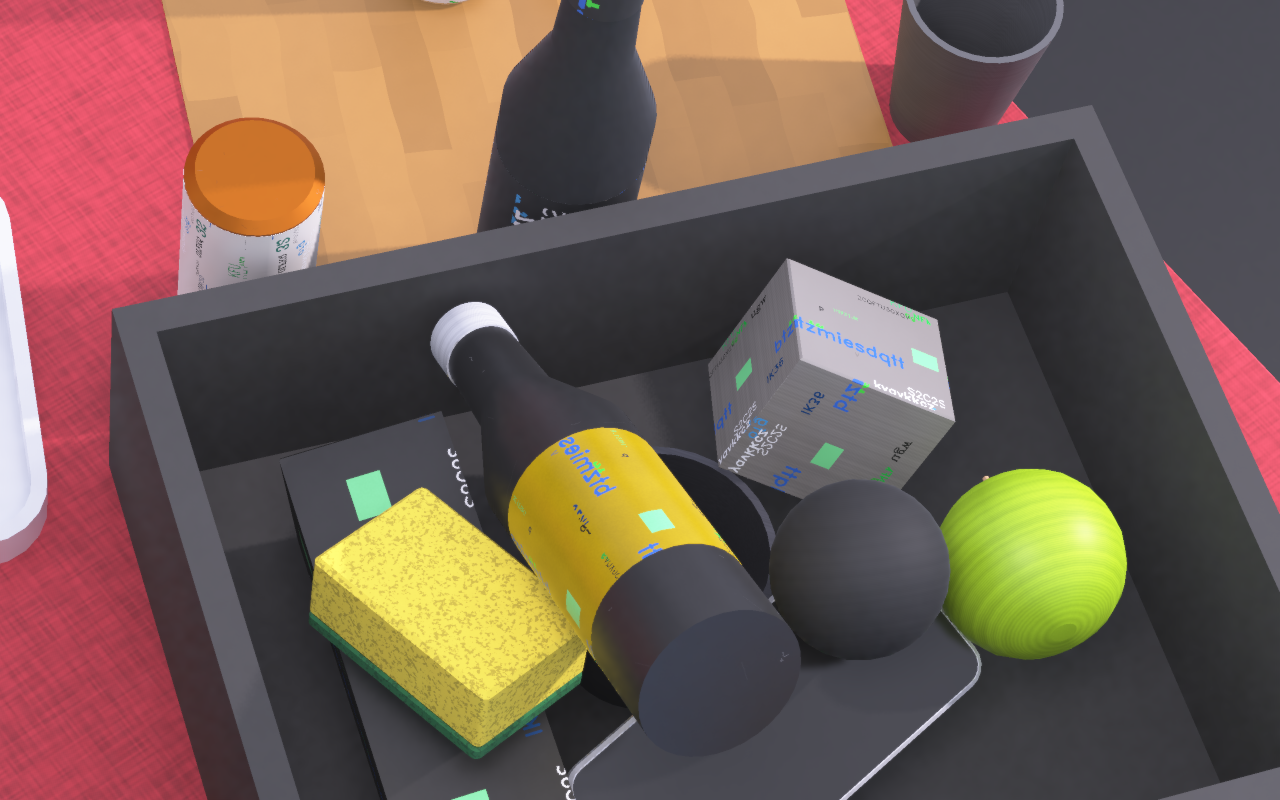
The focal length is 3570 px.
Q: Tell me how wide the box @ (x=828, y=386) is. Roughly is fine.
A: Best guess: 0.1 meters.
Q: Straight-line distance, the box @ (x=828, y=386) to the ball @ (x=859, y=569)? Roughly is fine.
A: Roughly 0.1 meters in a straight line.
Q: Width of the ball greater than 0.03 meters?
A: yep
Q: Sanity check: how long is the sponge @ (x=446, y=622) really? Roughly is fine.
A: 0.1 meters.
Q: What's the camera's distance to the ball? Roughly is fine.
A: Around 1.3 meters.
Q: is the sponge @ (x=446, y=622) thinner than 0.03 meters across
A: nope
